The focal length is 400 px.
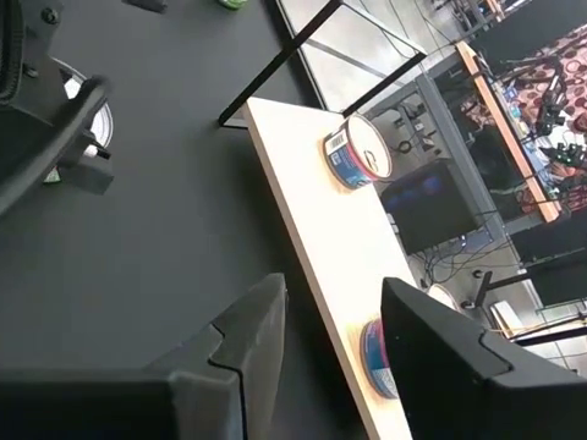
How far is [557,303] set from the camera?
10.701 feet

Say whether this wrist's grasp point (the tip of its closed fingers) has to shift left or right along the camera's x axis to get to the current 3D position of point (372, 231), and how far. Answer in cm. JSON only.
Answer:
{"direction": "right", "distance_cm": 8.6}

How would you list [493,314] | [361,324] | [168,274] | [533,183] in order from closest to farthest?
[168,274] < [361,324] < [533,183] < [493,314]

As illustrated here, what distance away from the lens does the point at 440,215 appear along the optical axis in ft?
7.874

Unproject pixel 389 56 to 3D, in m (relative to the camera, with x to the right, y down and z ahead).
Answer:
(0.957, -1.623, 3.918)

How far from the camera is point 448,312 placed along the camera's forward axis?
78 mm

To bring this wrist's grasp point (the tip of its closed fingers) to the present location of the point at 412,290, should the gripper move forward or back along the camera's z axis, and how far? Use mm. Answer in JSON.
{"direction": "back", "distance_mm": 19}

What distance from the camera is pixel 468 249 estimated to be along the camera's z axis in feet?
8.193

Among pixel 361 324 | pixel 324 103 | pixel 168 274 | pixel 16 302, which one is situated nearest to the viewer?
pixel 16 302

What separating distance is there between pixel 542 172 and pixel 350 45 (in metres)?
1.757

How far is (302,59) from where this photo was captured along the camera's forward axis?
61.8cm

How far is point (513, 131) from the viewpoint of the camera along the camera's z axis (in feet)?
7.702

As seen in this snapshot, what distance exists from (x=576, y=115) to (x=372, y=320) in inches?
134.65

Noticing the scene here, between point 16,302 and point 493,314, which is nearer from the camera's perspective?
point 16,302

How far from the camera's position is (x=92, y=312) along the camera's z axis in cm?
26.1

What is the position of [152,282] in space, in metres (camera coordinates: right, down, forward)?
(-0.107, 0.048, 0.300)

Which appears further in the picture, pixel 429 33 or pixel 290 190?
pixel 429 33

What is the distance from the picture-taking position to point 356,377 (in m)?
0.359

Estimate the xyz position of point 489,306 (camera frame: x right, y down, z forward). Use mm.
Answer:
(1474, 648, 2925)

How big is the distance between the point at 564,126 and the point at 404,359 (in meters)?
3.670

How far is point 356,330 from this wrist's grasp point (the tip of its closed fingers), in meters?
0.298

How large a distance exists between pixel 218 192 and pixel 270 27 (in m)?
0.353

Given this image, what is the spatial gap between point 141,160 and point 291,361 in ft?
0.737

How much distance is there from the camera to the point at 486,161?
2973mm

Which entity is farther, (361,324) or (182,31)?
(182,31)

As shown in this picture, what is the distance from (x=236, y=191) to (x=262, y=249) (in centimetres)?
6.6

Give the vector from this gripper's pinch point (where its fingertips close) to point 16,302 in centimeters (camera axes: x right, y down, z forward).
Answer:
(-17.5, 2.9, 12.4)
